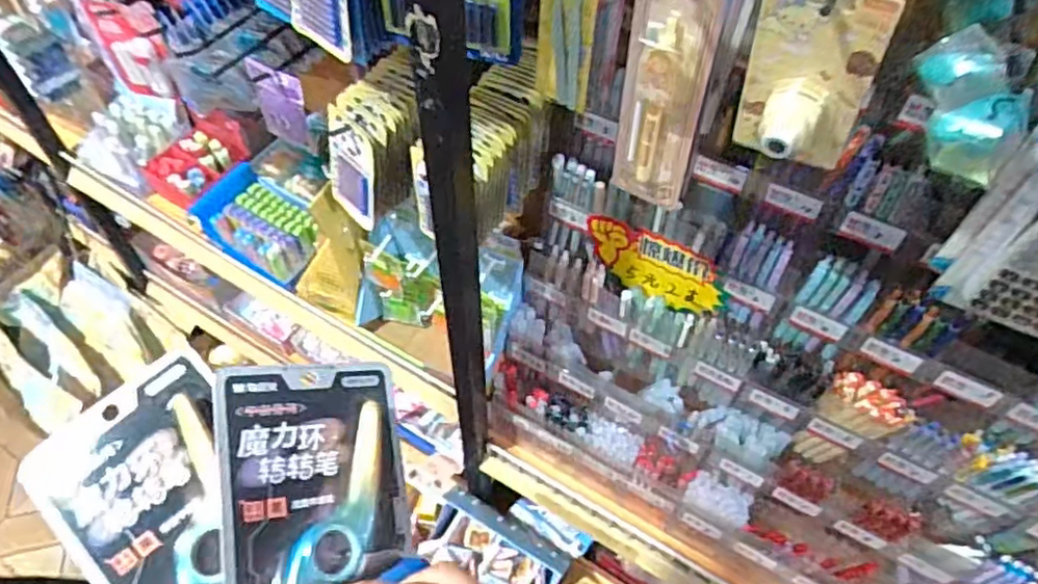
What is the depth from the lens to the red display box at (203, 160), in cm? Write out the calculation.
Opposite edges: (154, 193), (240, 121)
Physical size parallel to the image plane: about 18.4 cm
Size in the image = sqrt((240 - 154)^2 + (193 - 121)^2) = 112 px
Focal length: about 660 px
Distance = focal length * physical size / size in the image = 660 * 18.4 / 112 = 108.4 cm
